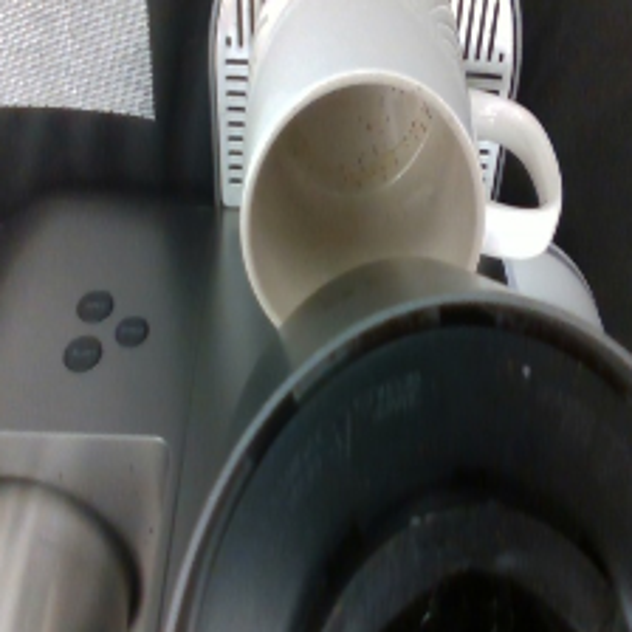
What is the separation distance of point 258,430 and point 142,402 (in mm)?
191

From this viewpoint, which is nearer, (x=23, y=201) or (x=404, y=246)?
(x=404, y=246)

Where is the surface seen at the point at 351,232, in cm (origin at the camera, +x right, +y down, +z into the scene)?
(1.2, -2.8, 34.1)

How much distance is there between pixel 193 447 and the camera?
0.929 ft

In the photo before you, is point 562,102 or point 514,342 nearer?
point 514,342

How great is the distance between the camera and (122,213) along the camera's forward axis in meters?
0.37

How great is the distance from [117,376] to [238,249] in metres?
0.08

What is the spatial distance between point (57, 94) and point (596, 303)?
317 millimetres

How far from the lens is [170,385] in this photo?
0.30 m

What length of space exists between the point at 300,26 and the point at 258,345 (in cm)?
9.6

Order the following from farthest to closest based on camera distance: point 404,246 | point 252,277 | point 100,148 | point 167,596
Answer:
point 100,148, point 404,246, point 252,277, point 167,596

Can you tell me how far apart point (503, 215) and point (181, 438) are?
144mm

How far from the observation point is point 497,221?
0.910 feet

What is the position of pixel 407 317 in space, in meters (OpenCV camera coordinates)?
(0.014, 0.000, 0.117)

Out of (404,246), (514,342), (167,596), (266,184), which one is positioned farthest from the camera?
(404,246)

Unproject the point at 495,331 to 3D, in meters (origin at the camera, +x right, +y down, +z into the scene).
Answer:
(0.029, 0.002, 0.118)

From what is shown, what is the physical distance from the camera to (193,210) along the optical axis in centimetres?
37.4

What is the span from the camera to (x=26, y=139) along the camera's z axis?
0.38m

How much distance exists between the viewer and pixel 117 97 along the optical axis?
14.50 inches

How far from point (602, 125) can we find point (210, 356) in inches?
8.82

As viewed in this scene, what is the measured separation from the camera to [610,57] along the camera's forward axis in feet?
1.18

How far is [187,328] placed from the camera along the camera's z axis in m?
0.32
